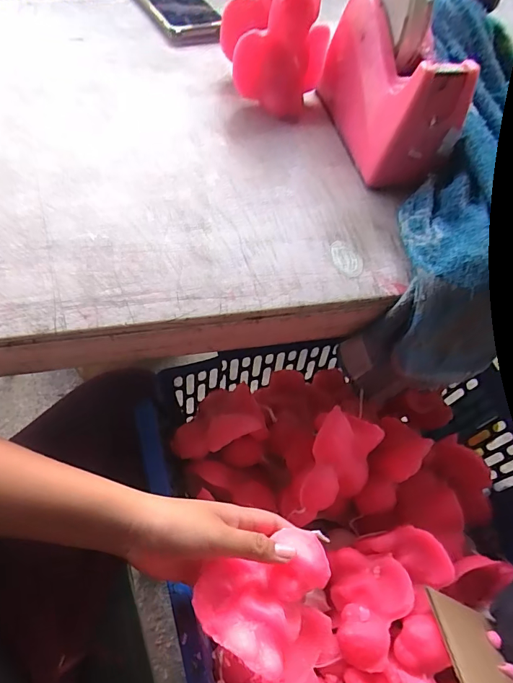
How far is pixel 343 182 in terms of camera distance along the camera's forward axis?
1.584 ft

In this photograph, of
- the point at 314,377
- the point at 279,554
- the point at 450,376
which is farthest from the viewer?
the point at 314,377

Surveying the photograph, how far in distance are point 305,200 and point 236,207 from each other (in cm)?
7.2

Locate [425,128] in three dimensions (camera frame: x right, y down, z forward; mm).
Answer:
(142, -179, 451)

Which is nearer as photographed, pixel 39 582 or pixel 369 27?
pixel 39 582

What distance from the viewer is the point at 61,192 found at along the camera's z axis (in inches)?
15.41

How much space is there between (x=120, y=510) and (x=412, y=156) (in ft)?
1.352

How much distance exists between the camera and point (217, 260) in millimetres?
384

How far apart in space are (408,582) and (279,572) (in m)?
0.188

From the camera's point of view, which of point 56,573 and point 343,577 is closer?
point 56,573

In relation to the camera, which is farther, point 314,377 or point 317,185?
point 314,377

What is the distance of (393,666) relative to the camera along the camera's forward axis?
1.165 ft

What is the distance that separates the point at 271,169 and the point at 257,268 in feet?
0.451

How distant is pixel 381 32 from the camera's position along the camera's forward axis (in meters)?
0.486

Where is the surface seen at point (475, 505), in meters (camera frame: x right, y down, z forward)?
(0.252, 0.200, 0.509)

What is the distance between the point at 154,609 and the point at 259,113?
2.864 ft

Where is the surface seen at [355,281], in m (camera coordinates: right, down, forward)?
(0.081, -0.044, 0.401)

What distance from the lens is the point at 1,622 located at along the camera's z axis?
0.939 ft

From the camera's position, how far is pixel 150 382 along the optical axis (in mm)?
458

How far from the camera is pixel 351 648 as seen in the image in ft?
1.161

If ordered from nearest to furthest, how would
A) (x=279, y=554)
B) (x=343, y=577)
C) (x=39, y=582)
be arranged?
(x=279, y=554)
(x=39, y=582)
(x=343, y=577)

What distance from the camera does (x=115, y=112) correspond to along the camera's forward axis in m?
0.488

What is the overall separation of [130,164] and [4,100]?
0.546ft
